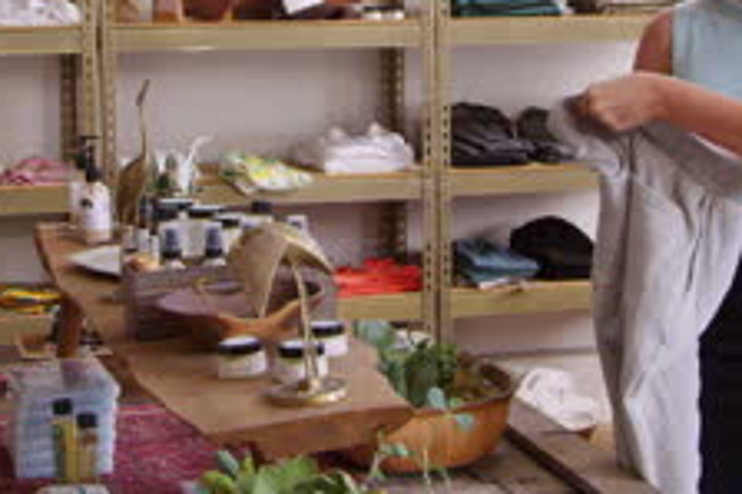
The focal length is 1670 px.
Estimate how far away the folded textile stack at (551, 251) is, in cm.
480.3
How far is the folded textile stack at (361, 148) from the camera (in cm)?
465.6
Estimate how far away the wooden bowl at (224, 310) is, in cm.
212.5
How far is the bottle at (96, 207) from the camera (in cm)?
288.5
